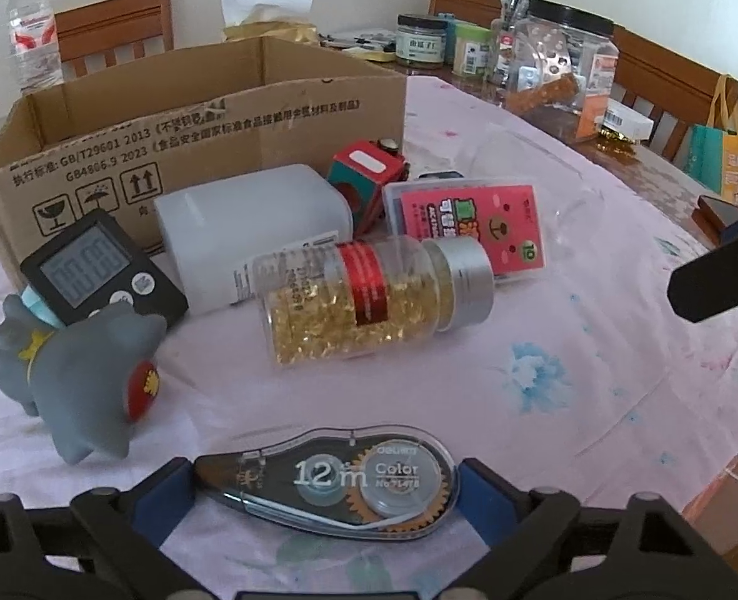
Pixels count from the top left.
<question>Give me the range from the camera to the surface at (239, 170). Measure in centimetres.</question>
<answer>23.6 centimetres</answer>
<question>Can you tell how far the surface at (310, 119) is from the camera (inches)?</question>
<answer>9.5 inches</answer>
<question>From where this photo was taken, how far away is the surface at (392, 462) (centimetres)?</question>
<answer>13.5 centimetres</answer>
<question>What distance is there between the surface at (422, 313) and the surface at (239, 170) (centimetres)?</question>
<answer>13.1 centimetres</answer>
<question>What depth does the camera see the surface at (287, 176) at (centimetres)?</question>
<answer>22.4 centimetres</answer>
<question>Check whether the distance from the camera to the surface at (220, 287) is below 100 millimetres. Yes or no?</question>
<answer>no</answer>
